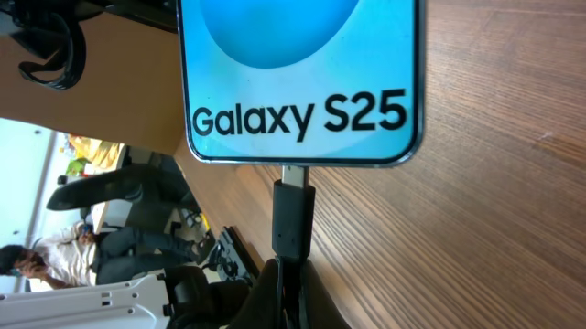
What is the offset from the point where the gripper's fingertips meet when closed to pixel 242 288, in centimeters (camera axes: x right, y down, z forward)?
(-7.3, 15.5, 35.6)

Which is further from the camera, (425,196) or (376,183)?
(376,183)

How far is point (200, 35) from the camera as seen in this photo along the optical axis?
0.09 metres

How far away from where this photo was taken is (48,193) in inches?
92.28

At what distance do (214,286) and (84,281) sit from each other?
7.424ft

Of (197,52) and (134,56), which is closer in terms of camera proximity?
(197,52)

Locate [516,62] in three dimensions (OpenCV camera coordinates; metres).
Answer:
(0.211, -0.095, 0.274)

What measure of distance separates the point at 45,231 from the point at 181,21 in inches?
125.25

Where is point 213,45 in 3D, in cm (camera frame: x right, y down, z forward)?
(-2.2, -3.4, 8.5)

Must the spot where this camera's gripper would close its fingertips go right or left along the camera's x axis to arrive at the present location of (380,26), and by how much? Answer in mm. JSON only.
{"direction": "right", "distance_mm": 20}

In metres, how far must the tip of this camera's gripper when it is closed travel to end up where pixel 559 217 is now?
0.26

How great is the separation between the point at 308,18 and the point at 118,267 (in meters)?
2.44

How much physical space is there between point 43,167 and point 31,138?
0.25 metres

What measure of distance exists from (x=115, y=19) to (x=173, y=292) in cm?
59.3

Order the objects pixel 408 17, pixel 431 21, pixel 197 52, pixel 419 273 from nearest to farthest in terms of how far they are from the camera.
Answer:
pixel 408 17 → pixel 197 52 → pixel 419 273 → pixel 431 21

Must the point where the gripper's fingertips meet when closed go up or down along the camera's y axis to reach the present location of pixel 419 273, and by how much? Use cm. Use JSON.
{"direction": "down", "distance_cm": 7.9}

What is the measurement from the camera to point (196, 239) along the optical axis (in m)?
2.29

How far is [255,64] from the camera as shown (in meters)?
0.08

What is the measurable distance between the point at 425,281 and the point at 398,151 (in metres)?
0.29

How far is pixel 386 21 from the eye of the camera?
6.3 centimetres

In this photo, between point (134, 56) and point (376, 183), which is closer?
point (376, 183)

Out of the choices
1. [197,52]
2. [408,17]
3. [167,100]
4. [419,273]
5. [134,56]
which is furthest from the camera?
[167,100]

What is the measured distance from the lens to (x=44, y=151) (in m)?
2.23

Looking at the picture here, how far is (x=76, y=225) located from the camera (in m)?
2.29

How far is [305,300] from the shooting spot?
6.5 cm

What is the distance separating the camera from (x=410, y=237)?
0.32 metres

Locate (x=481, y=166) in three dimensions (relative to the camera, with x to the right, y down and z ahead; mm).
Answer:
(182, 3, 281)
